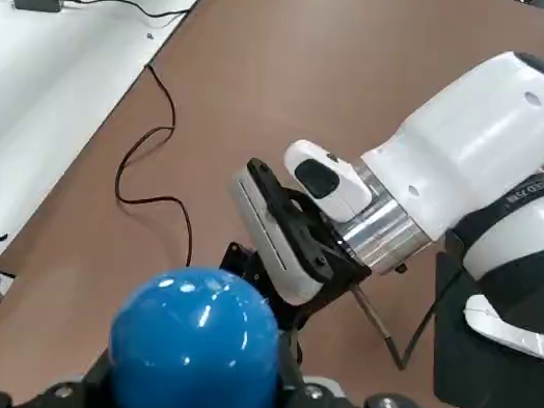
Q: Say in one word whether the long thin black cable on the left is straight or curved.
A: Curved
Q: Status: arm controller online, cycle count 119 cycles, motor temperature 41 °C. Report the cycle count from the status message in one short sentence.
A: The cycle count is 119 cycles.
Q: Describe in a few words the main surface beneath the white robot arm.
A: A flat, plain brown surface
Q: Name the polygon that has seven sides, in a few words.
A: A heptagon
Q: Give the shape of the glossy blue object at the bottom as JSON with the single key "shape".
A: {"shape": "sphere"}
Q: Tell me how far into the scene the spot @ [193, 355] sits, measured from the camera. Report lengths in centimeters.
A: Approx. 10.8 centimetres.
